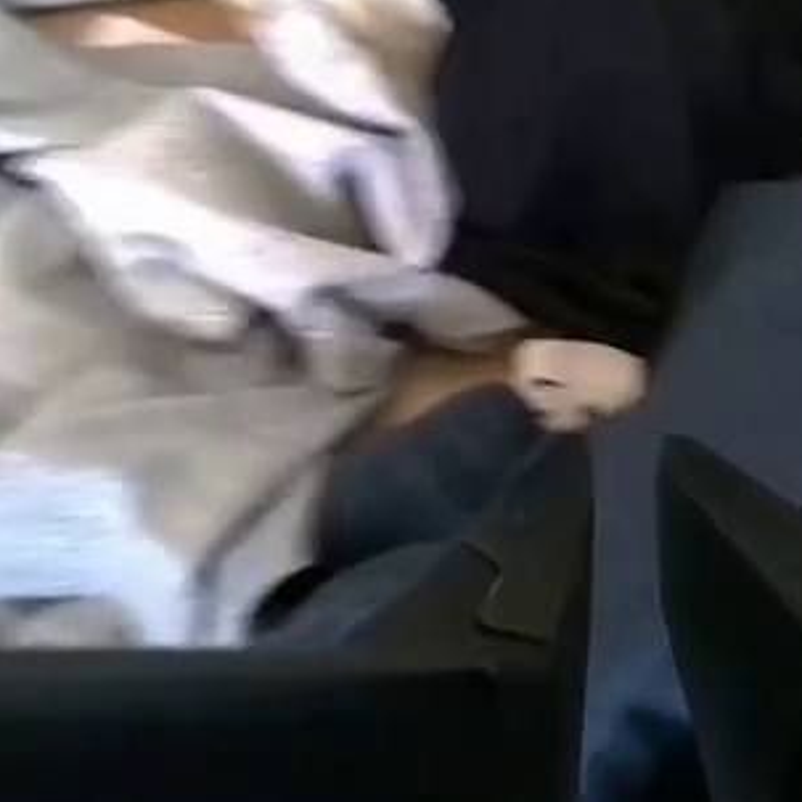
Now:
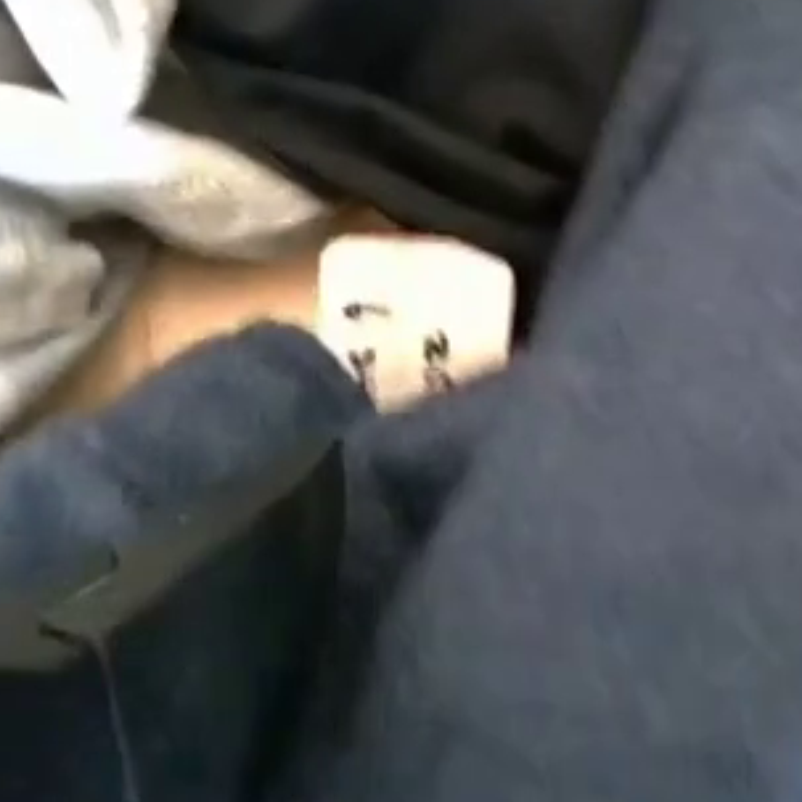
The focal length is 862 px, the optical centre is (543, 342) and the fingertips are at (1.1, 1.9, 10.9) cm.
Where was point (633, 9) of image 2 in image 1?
[702, 202]
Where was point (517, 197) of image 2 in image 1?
[641, 314]
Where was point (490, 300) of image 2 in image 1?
[628, 379]
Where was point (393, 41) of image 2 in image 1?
[567, 225]
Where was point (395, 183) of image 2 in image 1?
[566, 307]
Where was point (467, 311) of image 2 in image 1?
[612, 384]
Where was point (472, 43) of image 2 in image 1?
[618, 227]
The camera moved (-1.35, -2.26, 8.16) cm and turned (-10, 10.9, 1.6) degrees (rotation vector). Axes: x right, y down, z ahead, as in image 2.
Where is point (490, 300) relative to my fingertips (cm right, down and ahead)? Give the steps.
Match in image 1: (628, 379)
Lens distortion: small
Without the rotation = (628, 379) rotated by (10, -10.9, -1.6) degrees = (462, 227)
Disparity in y = 227 - 300 = -73 px
Pixels from centre = 227 - 342 = -115 px
Depth = (focal length × move down - pixels from centre × move ahead) / disparity = (862 × (-2.26) - (-115) × 8.16) / (-73) = (-1948.12 - (-938.4)) / (-73) = -1009.72 / (-73) = 13.8 cm
Right of the camera = (x - centre x) × depth / focal length = (490 - 543) × 13.8 / 862 = -0.8 cm
Down from the camera = (y - centre y) × depth / focal length = (300 - 342) × 13.8 / 862 = -0.7 cm
Offset = (right, down, depth) - fingertips = (-0.8, -0.7, 13.8) - (1.1, 1.9, 10.9) = (-1.9, -2.6, 2.9) cm
Between the fingers? no
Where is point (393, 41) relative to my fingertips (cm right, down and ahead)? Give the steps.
Match in image 1: (567, 225)
Lens distortion: small
Without the rotation = (567, 225) rotated by (10, -10.9, -1.6) degrees = (393, 65)
Disparity in y = 65 - 41 = 24 px
Pixels from centre = 65 - 342 = -277 px
Depth = (focal length × move down - pixels from centre × move ahead) / disparity = (862 × (-2.26) - (-277) × 8.16) / 24 = (-1948.12 - (-2260.32)) / 24 = 312.2 / 24 = 13.0 cm
Right of the camera = (x - centre x) × depth / focal length = (393 - 543) × 13.0 / 862 = -2.3 cm
Down from the camera = (y - centre y) × depth / focal length = (41 - 342) × 13.0 / 862 = -4.5 cm
Offset = (right, down, depth) - fingertips = (-2.3, -4.5, 13.0) - (1.1, 1.9, 10.9) = (-3.4, -6.4, 2.1) cm
Between the fingers? no
